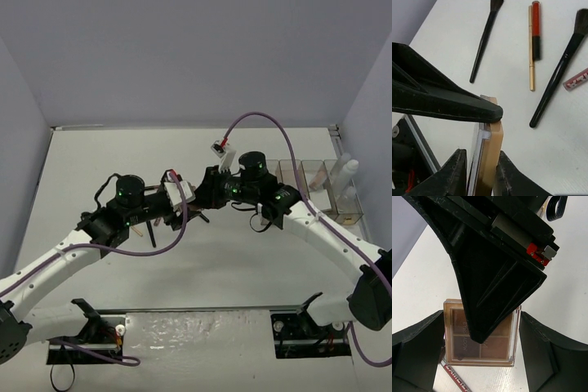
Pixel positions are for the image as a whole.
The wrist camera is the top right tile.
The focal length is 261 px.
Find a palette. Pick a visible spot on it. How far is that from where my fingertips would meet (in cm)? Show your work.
Where the fingertips would meet: pixel (479, 154), depth ≈ 14.9 cm
Palette: pixel (491, 152), depth ≈ 11.4 cm
Ahead = object depth - fingertip depth = 11.4 - 14.9 = -3.5 cm
Right of the fingertips ≈ 0.5 cm
Down from the fingertips ≈ -0.6 cm
Total distance = √(ahead² + right² + down²) = √((-3.5)² + 0.5² + (-0.6)²) = 3.6 cm
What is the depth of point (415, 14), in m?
0.682
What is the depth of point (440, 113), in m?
0.112
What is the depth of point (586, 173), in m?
0.334
